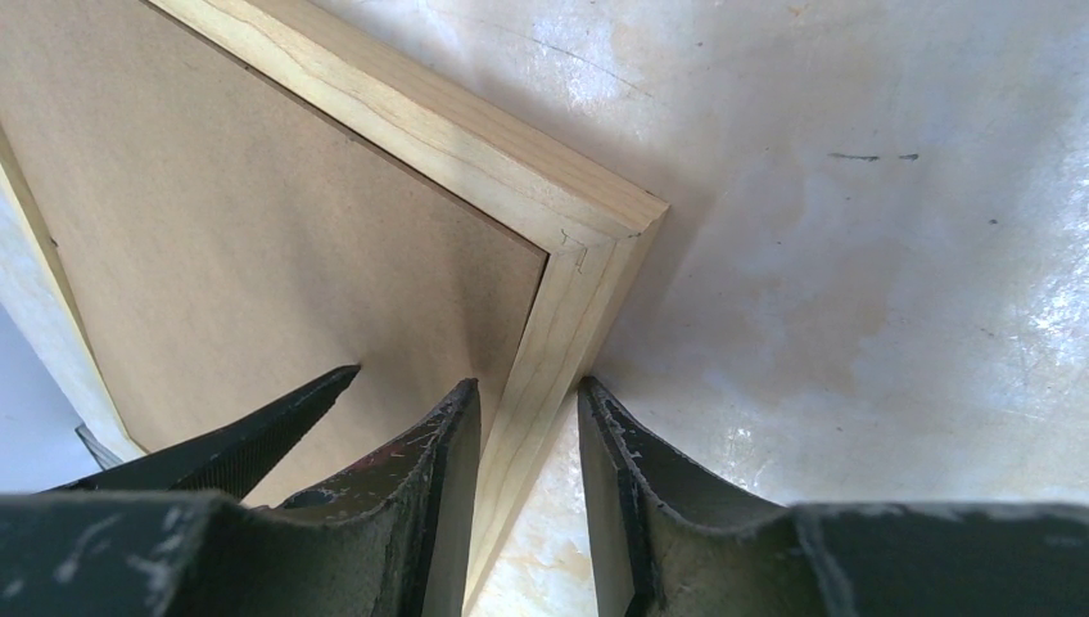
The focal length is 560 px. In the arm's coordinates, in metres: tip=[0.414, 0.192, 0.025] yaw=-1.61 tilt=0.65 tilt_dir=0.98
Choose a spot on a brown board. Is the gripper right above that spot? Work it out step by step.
Brown board: pixel (274, 260)
Where the gripper would land: (530, 388)
Offset right in the image ≈ -0.103 m
Offset up in the image ≈ 0.012 m
Image right, in the arm's axes = (cos(yaw), sin(yaw)) = (cos(-1.61), sin(-1.61)) = (-0.039, -0.999)
Image up, in the arm's axes = (-sin(yaw), cos(yaw)) = (0.999, -0.039)
Move = offset right * image right + offset up * image up = -0.103 * (-0.039, -0.999) + 0.012 * (0.999, -0.039) = (0.016, 0.102) m
New position = tip + move = (0.414, 0.192) + (0.016, 0.102) = (0.430, 0.294) m
Length of the move = sqrt(0.016^2 + 0.102^2) = 0.103 m
Lined up (within 0.02 m)? 0.103 >= 0.02, so no
